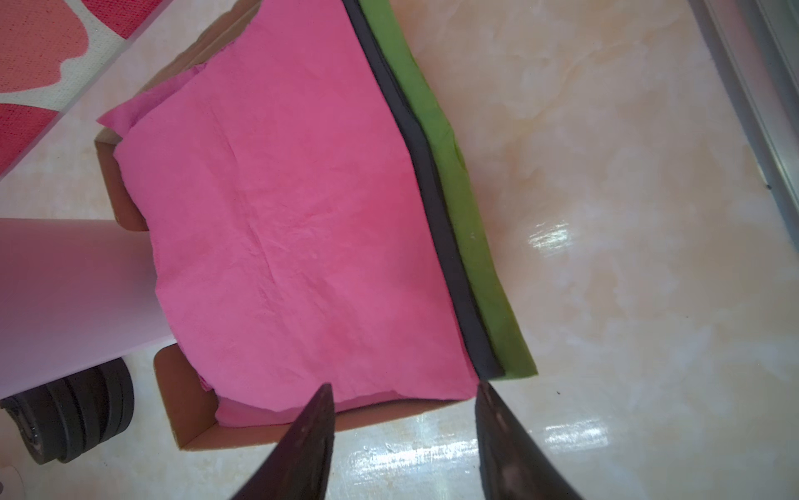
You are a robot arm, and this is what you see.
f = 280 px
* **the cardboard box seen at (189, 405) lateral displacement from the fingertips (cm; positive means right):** -14
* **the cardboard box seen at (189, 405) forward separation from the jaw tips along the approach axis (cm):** 6
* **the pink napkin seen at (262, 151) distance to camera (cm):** 15
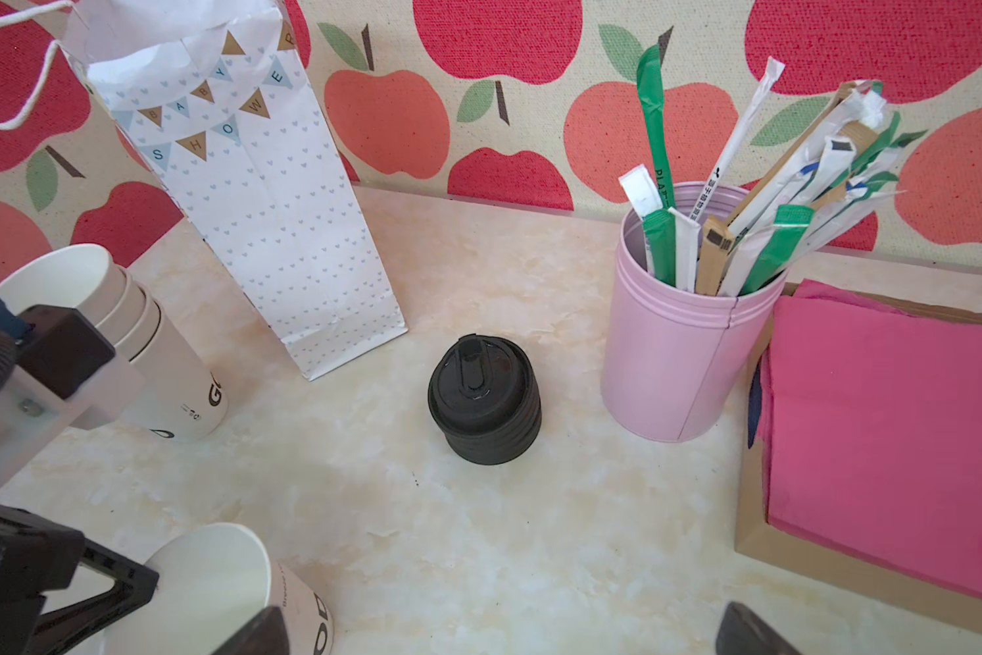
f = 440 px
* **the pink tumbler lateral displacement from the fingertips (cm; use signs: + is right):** +12
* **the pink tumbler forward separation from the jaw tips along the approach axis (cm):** 20
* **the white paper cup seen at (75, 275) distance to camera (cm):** 33
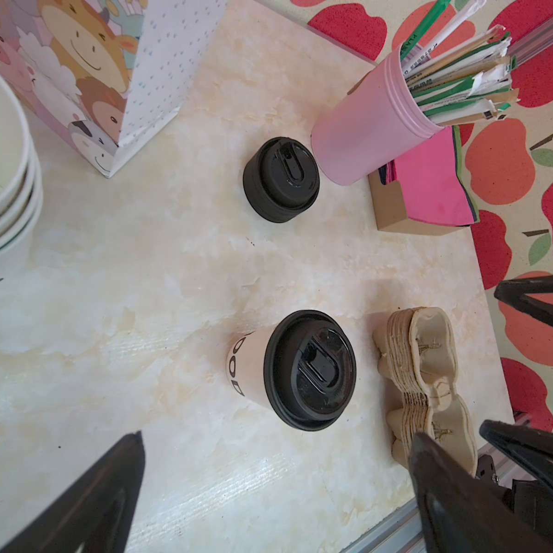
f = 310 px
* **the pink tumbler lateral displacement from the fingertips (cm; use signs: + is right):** +12
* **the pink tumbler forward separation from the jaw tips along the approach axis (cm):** 36
